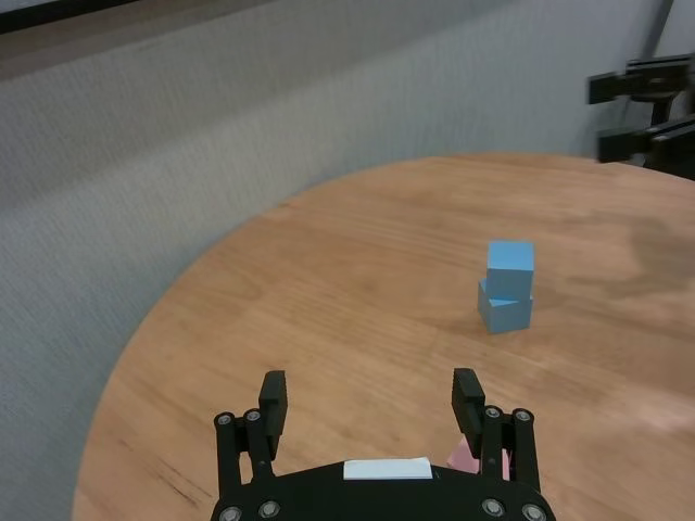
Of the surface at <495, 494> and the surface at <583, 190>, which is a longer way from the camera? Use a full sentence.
Of the two, the surface at <495, 494> and the surface at <583, 190>, the farther is the surface at <583, 190>.
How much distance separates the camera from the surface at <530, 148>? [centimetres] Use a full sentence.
The camera's distance to the surface at <530, 148> comes out to 92.0 cm.
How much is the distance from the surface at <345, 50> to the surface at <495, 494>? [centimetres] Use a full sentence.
Measured point to point, the surface at <345, 50> and the surface at <495, 494> are 52.3 cm apart.
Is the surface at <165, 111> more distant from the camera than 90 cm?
No.
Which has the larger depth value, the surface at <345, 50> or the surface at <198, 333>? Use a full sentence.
For the surface at <345, 50> versus the surface at <198, 333>, the deeper object is the surface at <345, 50>.
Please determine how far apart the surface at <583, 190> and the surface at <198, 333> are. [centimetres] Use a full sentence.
Measured in 3D, the distance from the surface at <583, 190> to the surface at <198, 333> is 40.9 cm.
